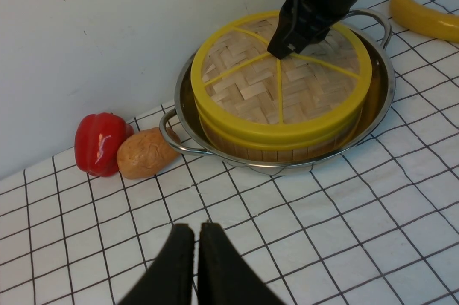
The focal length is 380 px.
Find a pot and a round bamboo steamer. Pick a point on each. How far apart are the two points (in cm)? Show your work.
Pot: pixel (380, 95), depth ~ 45.9 cm
Round bamboo steamer: pixel (279, 106), depth ~ 44.3 cm
Offset in the image plane ~ 12.3 cm
Depth offset = 45.9 - 44.3 = 1.6 cm
Distance = sqrt(offset in the image plane**2 + depth offset**2) = sqrt(12.3**2 + 1.6**2) = 12.4 cm
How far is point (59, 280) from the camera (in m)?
0.473
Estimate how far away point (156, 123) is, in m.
0.592
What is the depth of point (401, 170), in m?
0.452
